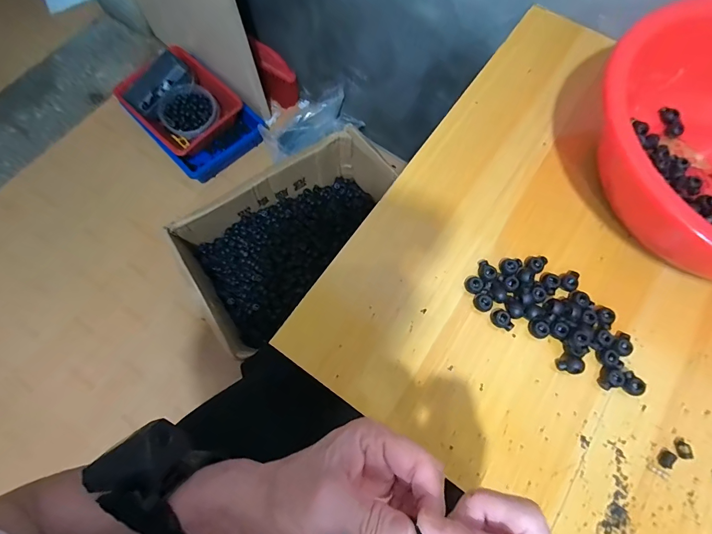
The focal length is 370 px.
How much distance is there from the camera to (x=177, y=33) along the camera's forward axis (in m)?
1.010

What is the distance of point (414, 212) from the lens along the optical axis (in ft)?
1.357

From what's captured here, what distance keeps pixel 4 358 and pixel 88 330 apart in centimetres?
20.5

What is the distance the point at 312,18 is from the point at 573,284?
0.785 m

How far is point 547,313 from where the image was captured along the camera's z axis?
1.215 feet

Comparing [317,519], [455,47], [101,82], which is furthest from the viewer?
[101,82]

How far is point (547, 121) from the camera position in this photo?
0.462m

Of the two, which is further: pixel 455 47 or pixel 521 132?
pixel 455 47

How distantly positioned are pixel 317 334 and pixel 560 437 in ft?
0.807

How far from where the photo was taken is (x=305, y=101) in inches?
41.70

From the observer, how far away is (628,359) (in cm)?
36.1

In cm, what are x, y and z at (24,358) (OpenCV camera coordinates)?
(-85.2, 23.6, 94.5)

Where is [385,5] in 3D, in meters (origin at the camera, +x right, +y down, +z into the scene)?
(0.053, -0.471, 0.659)

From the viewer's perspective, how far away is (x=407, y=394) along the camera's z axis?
1.155ft

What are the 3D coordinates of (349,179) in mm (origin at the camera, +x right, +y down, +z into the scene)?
(-17, -225, 944)

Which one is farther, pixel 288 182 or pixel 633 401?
pixel 288 182

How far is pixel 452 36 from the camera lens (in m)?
0.639

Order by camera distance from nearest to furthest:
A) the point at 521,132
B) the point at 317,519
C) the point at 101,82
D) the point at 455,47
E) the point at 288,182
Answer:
the point at 317,519 < the point at 521,132 < the point at 455,47 < the point at 288,182 < the point at 101,82

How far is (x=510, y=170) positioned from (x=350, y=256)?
0.722 ft

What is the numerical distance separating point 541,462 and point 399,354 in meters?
0.158

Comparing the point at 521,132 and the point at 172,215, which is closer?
the point at 521,132

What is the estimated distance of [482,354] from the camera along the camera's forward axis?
36.5 cm

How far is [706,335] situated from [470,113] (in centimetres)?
34.9
